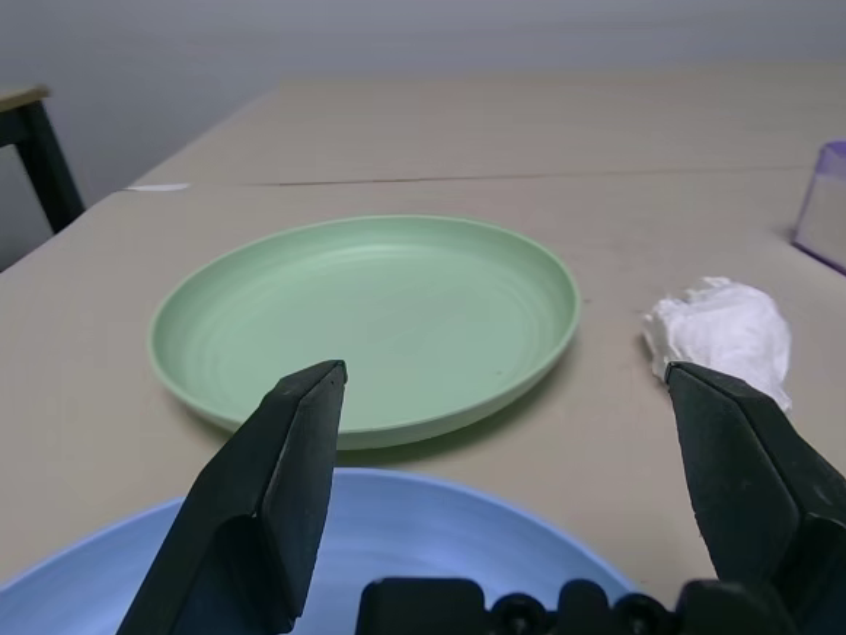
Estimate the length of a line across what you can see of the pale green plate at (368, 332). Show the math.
Actual size ≈ 18.7 cm
Endpoints: (153, 363), (580, 302)
Size in the image = √((580 - 153)² + (363 - 302)²) = 431 px
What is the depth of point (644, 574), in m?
0.170
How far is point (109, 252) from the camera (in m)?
0.396
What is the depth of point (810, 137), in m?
0.608
